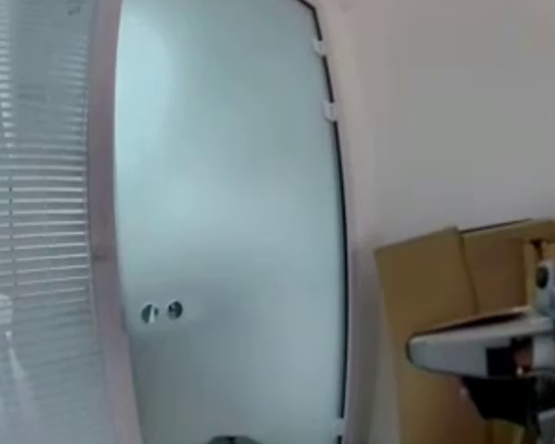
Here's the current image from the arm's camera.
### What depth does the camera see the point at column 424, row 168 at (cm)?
The point at column 424, row 168 sits about 111.8 cm away.

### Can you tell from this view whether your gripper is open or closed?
No, the gripper's jaws aren't clearly visible in this view.

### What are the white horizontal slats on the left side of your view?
Window blinds

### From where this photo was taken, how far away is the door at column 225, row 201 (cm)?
72.6 cm or so.

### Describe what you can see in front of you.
A tall frosted glass door stands in the middle, with window blinds behind glass on the left, and brown cardboard and a grey-and-black piece of equipment by a white wall on the right.

